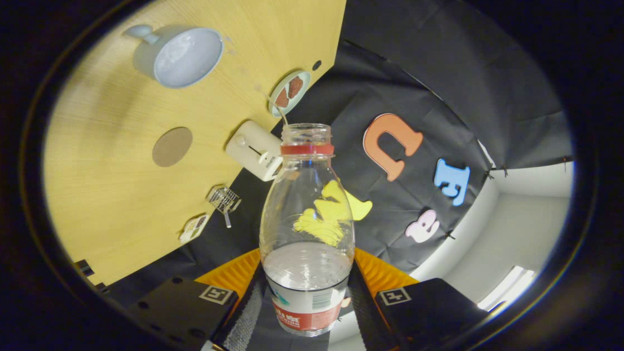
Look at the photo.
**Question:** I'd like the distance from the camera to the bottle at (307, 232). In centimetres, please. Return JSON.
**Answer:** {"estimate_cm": 9.3}

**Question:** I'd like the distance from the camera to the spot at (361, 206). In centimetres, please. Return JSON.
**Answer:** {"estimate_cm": 88.5}

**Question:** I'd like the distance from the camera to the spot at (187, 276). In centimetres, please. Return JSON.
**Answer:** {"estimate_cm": 74.3}

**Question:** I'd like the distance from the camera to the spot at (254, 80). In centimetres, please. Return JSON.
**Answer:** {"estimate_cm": 37.5}

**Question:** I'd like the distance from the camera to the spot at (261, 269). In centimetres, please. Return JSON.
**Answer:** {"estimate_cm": 10.4}

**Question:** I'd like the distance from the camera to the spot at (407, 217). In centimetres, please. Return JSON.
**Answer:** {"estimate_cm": 92.7}

